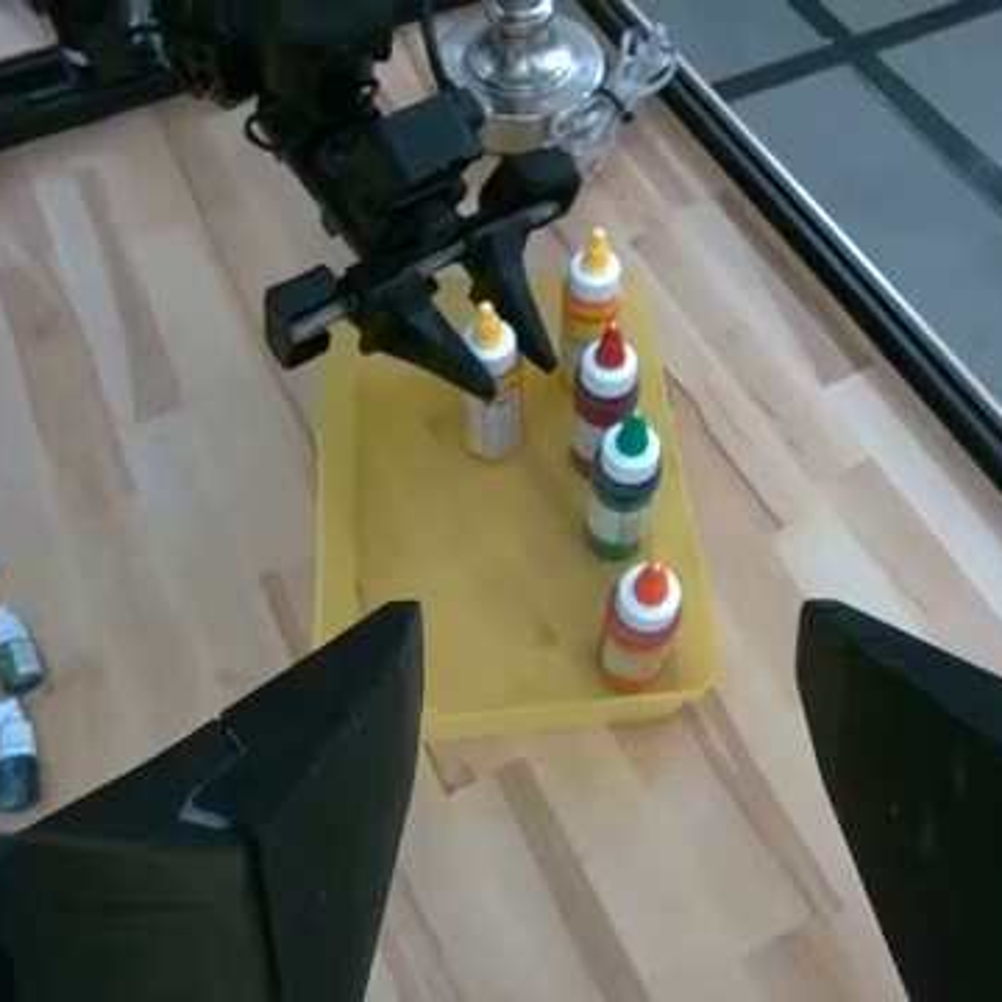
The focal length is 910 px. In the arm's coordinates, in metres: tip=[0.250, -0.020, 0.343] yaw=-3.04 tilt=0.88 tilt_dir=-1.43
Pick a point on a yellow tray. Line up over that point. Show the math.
Yellow tray: pixel (452, 530)
Where the gripper would land: (600, 911)
Offset right in the image ≈ -0.079 m
Offset up in the image ≈ 0.197 m
Image right, in the arm's axes = (cos(yaw), sin(yaw)) = (cos(-3.04), sin(-3.04)) = (-0.995, -0.101)
Image up, in the arm's axes = (-sin(yaw), cos(yaw)) = (0.101, -0.995)
Move = offset right × image right + offset up × image up = -0.079 × (-0.995, -0.101) + 0.197 × (0.101, -0.995) = (0.099, -0.188) m
New position = tip + move = (0.250, -0.020) + (0.099, -0.188) = (0.349, -0.208) m
Length of the move = √(0.099² + (-0.188)²) = 0.212 m
Lined up before moving (within 0.02 m)? 0.212 ≥ 0.02, so no
